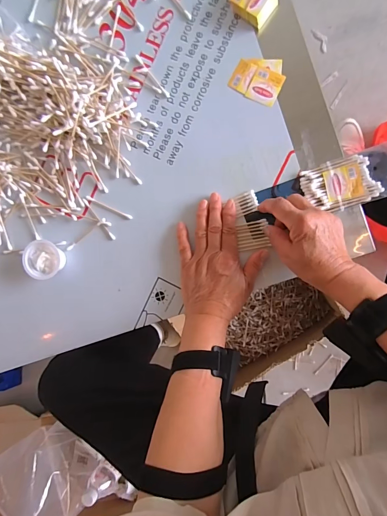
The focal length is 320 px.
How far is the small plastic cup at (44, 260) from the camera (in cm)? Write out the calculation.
Edge pixels: (21, 260), (66, 260)
Physical size ≈ 6.4 cm
Apparent size = 66 − 21 = 45 px
Depth = focal length × physical size / apparent size = 320 × 6.4 / 45 = 45.5 cm
